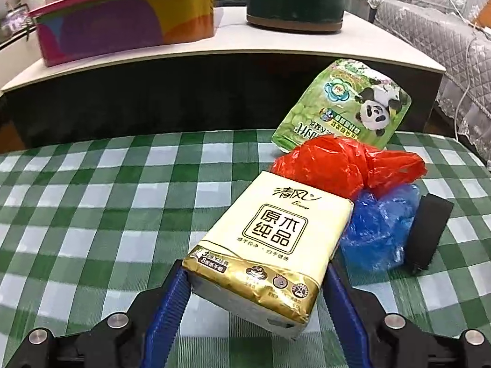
The real-world width of the cream paper wrapper is close to 0.050 m.
